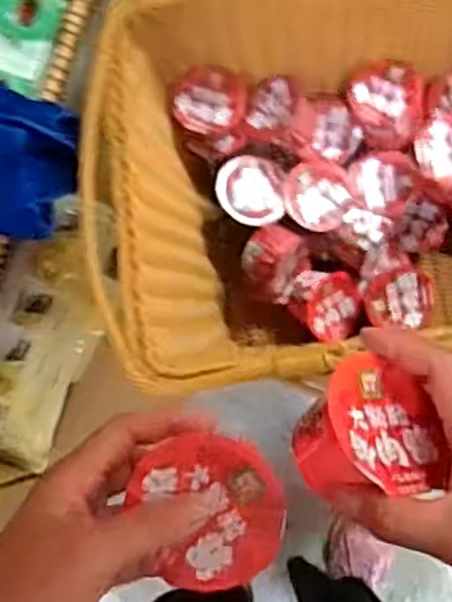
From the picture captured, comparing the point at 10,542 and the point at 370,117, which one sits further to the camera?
the point at 370,117

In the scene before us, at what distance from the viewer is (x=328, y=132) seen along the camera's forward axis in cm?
78.2

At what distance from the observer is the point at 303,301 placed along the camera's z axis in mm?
772

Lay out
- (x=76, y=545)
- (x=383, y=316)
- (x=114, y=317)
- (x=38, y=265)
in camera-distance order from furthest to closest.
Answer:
(x=38, y=265)
(x=383, y=316)
(x=114, y=317)
(x=76, y=545)

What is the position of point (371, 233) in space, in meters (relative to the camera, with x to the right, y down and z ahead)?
(0.141, -0.065, 0.739)

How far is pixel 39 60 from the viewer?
26.44 inches

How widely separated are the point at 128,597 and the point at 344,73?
895mm

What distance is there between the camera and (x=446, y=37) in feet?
2.520

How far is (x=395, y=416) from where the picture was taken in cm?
35.7

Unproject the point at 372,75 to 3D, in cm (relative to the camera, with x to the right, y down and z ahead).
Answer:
(14.6, -22.3, 76.2)

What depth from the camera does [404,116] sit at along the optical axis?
0.740m

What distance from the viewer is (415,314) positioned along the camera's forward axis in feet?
2.448

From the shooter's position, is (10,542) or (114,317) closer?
(10,542)

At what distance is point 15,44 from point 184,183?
0.192m

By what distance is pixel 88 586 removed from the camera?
30.2cm

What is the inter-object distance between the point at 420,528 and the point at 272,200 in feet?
1.620

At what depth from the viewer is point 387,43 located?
2.552 feet

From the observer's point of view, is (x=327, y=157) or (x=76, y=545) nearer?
(x=76, y=545)

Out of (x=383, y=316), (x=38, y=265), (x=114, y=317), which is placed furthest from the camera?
(x=38, y=265)

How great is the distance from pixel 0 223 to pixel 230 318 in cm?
26.9

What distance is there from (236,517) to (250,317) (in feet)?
1.647

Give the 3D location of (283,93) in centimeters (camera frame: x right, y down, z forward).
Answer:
(5.7, -20.2, 75.9)

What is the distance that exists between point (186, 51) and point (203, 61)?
0.026 m
